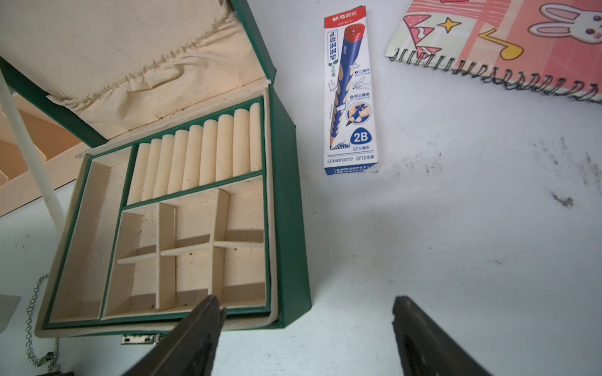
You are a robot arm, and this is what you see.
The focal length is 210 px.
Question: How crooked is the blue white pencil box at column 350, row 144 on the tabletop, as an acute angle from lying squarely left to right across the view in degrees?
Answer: ~88°.

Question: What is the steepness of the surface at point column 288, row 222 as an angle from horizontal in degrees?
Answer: ~90°.

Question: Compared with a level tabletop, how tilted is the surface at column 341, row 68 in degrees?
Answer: ~0°.

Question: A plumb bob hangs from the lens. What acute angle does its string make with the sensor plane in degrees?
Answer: ~64°.

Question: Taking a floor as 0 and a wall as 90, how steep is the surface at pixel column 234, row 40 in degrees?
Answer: ~64°.

